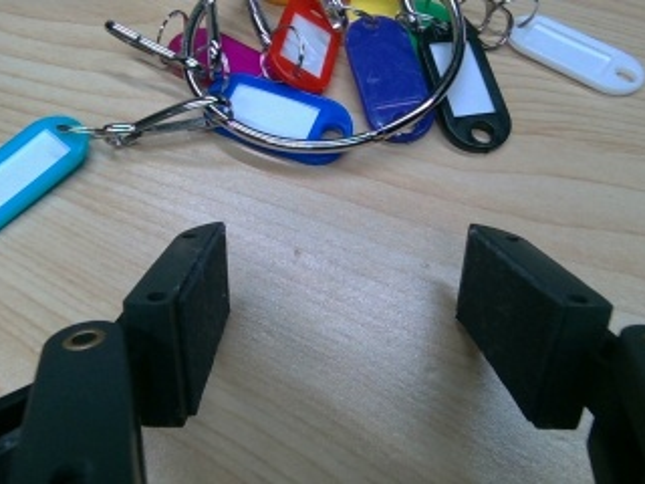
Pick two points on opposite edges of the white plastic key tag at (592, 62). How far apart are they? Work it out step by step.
Actual span ≈ 4.6 cm
Edge pixels: (515, 27), (642, 85)
Apparent span = √((642 - 515)² + (85 - 27)²) = 140 px
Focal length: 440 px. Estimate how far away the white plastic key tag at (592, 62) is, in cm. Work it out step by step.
Distance from the camera = focal length · actual span / apparent span = 440 · 4.6 / 140 = 14.5 cm
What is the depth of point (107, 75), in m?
0.15
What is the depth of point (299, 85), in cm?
13.6
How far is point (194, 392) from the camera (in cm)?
7.0
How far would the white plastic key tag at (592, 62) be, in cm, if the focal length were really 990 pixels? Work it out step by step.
Distance from the camera = focal length · actual span / apparent span = 990 · 4.6 / 140 = 32.5 cm
